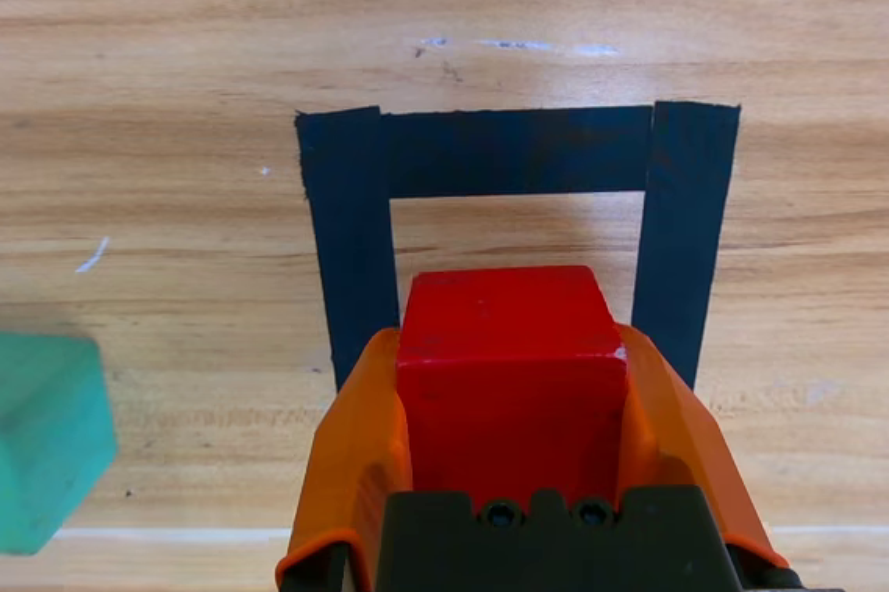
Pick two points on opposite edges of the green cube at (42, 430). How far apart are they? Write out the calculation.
True span ≈ 5.5 cm
Edges: (42, 336), (42, 545)
Span in the image = 545 − 336 = 209 px
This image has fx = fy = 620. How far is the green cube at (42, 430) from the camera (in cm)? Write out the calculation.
Depth = focal length × true span / span in the image = 620 × 5.5 / 209 = 16.3 cm
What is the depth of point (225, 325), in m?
0.167
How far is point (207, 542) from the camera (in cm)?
20.3
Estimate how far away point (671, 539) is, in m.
0.070
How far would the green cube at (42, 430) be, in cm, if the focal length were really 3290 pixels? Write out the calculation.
Depth = focal length × true span / span in the image = 3290 × 5.5 / 209 = 86.6 cm
